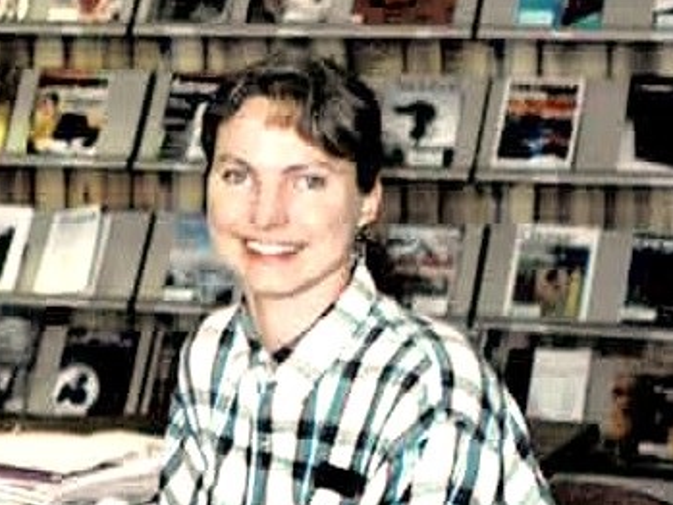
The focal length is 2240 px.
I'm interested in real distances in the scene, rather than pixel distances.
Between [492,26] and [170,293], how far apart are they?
108cm

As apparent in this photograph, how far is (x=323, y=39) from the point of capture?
5750 mm

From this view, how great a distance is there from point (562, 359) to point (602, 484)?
325 cm

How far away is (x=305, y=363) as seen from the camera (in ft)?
7.62

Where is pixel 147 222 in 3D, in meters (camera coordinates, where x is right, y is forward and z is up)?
(-0.49, 5.86, 0.08)

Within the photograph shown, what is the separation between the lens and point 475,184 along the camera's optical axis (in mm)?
5757

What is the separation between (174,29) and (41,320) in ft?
3.07

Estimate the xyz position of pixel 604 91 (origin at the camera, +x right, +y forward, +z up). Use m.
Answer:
(0.65, 5.55, 0.39)

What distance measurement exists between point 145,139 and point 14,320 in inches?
25.9

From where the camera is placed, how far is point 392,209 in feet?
19.2

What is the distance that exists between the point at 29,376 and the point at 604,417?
1.53 meters

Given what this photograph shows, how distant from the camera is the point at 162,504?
8.48 feet

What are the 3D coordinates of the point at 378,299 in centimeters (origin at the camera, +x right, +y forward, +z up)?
(4, 236, -5)

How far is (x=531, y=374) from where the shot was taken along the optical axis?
5615 mm

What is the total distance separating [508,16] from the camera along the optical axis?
5484mm

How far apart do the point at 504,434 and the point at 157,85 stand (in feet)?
12.0

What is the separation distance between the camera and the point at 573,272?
5.56 meters

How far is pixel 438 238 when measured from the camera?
18.6 ft
